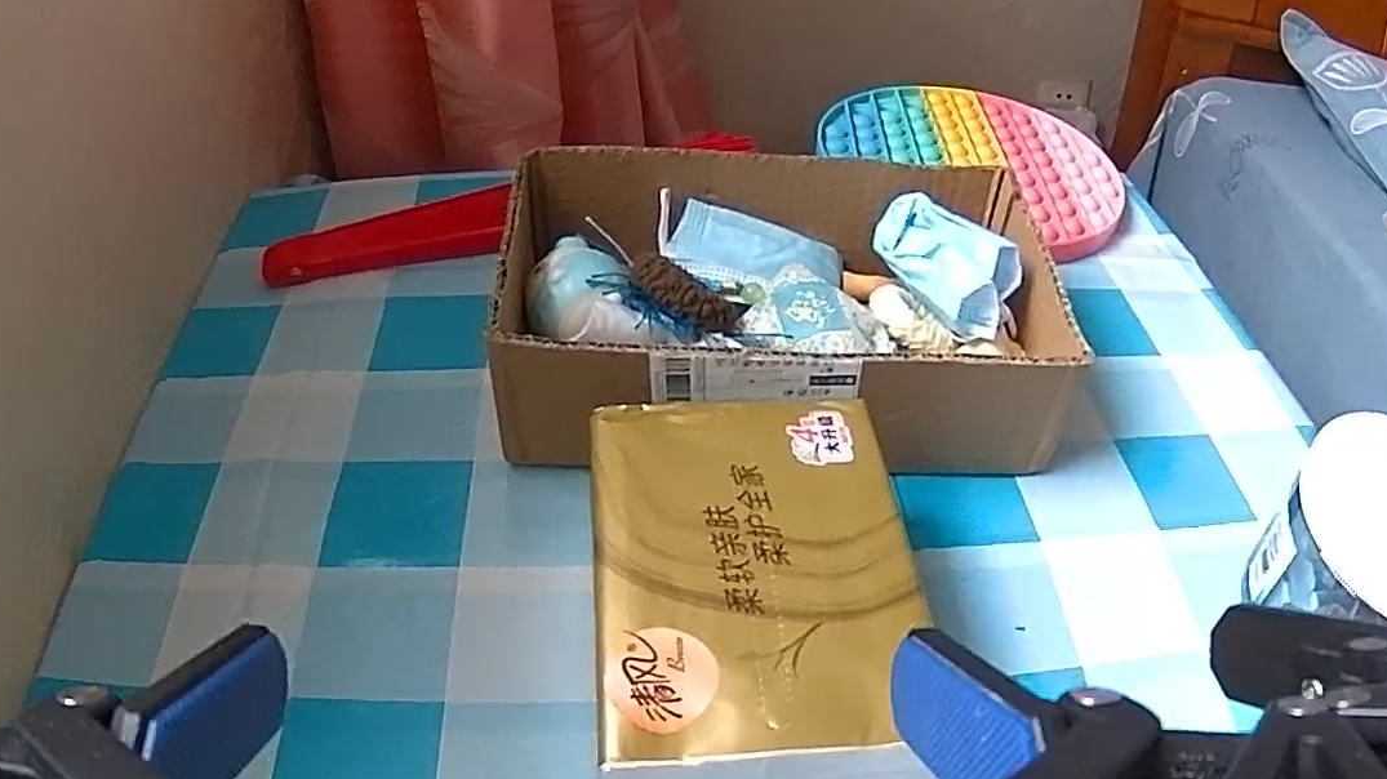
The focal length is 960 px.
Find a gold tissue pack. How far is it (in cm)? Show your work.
Location: (754, 570)
Endpoints: (596, 630), (928, 615)
Apparent size = √((928 - 596)² + (630 - 615)²) = 332 px
True size ≈ 9.2 cm
Distance from the camera = focal length · true size / apparent size = 960 · 9.2 / 332 = 26.6 cm
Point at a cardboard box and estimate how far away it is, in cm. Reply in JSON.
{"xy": [939, 413], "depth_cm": 34.2}
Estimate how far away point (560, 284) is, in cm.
38.2
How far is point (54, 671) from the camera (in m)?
0.317
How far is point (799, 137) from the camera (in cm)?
126.0
